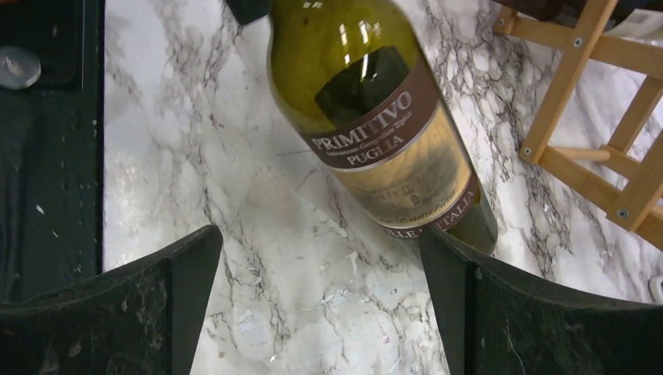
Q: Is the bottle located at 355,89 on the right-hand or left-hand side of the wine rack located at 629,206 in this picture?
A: Left
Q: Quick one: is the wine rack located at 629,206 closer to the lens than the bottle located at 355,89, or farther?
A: Farther
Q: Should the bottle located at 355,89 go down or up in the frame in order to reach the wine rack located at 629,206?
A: Down
